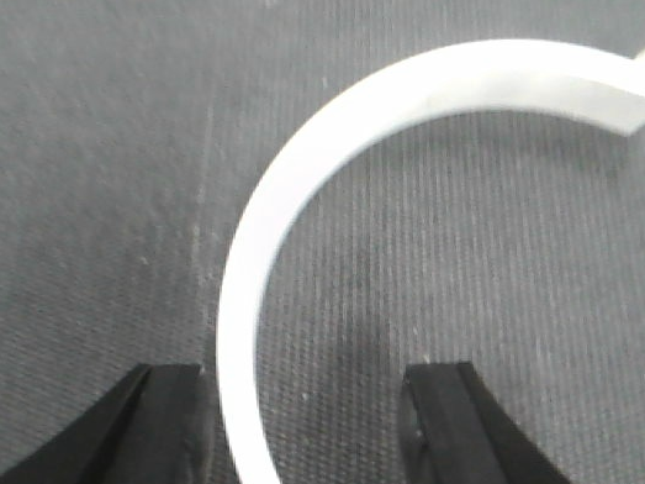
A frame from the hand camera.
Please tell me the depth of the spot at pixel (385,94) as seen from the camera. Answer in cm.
16.5 centimeters
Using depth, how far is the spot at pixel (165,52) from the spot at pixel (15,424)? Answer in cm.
11.4 centimeters
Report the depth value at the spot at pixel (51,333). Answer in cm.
15.7 centimeters
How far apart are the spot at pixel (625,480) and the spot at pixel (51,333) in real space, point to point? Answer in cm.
15.0 centimeters
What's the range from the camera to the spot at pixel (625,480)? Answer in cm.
15.9 centimeters
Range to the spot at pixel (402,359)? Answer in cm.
16.3 centimeters
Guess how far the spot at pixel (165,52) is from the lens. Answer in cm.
18.8 centimeters
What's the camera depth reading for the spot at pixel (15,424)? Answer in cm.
14.8 centimeters
